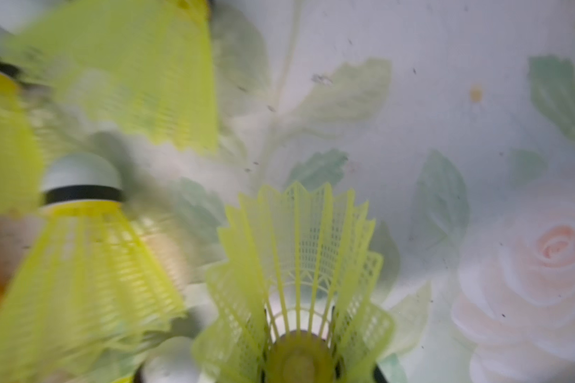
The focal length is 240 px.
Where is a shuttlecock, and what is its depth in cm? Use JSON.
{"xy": [62, 313], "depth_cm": 12.0}
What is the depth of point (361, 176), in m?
0.124
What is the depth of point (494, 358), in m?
0.136
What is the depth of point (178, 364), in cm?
10.9
